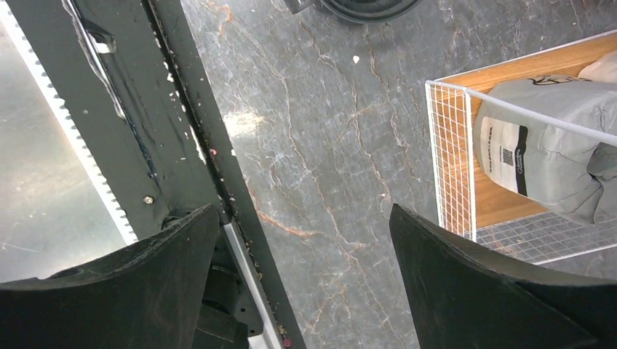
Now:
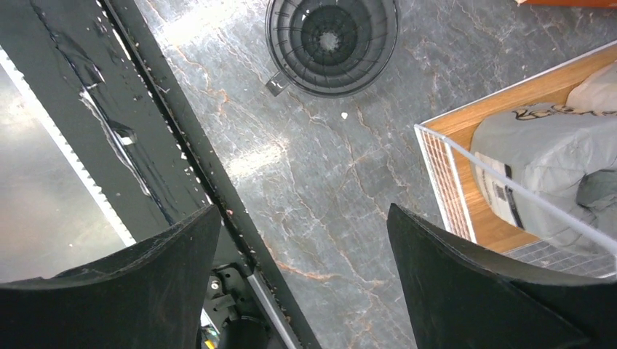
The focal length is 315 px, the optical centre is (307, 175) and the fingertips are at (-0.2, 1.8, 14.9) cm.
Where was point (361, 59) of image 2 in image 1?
out of view
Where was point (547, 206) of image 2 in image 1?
[558, 170]
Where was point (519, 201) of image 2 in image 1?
[528, 165]
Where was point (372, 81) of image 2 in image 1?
[404, 11]
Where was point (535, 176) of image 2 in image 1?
[556, 136]
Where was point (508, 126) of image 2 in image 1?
[526, 89]
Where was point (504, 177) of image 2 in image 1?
[516, 140]
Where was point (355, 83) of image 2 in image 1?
[385, 11]
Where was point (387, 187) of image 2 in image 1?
[386, 145]
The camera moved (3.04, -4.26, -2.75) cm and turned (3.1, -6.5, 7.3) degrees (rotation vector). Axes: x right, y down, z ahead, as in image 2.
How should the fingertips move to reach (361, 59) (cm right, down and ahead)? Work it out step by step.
Match in image 1: out of view, so can't triangulate
Depth by eye ≈ 27.6 cm
Right of the camera = (x - centre x) · depth / focal length = (361 - 307) · 27.6 / 315 = 4.7 cm
Down from the camera = (y - centre y) · depth / focal length = (59 - 175) · 27.6 / 315 = -10.2 cm
From the fingertips = (right, down, depth) - fingertips = (4.7, -10.2, 27.6) - (-0.2, 1.8, 14.9) = (4.9, -12.0, 12.7) cm
Between the fingers? no
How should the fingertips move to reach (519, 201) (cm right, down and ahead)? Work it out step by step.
Match in image 1: (528, 165)
Lens distortion: small
Without the rotation = (528, 165) rotated by (-3.1, 6.5, -7.3) degrees = (583, 149)
Parallax in x = 583 - 519 = 64 px
Pixels from centre = 583 - 307 = 276 px
Depth = (focal length · move right - pixels from centre · move ahead) / parallax = (315 · 3.04 - 276 · (-2.75)) / 64 = (957.6 - (-759)) / 64 = 1716.6 / 64 = 26.8 cm
Right of the camera ≈ 18.2 cm
Down from the camera ≈ 2.3 cm
From the fingertips = (right, down, depth) - fingertips = (18.2, 2.3, 26.8) - (-0.2, 1.8, 14.9) = (18.4, 0.5, 11.9) cm
Between the fingers? no
